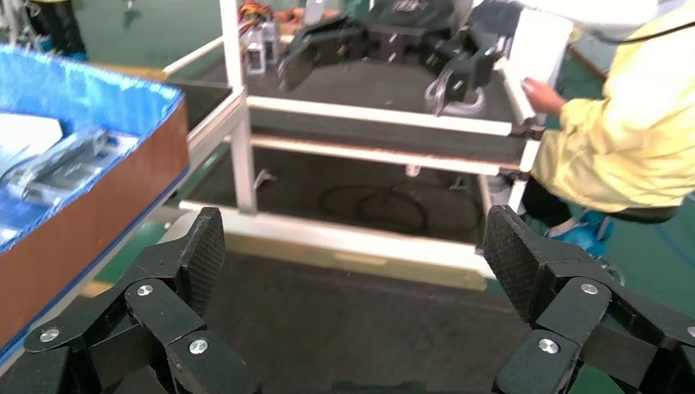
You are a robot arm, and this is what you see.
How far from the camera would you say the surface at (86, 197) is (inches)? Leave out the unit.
10.9
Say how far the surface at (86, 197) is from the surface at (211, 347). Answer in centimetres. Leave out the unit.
24.8
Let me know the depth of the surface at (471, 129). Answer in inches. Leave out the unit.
40.5
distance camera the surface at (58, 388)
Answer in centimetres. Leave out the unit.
7.4
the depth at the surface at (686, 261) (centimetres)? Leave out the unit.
184.4
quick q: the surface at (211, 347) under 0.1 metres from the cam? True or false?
True.
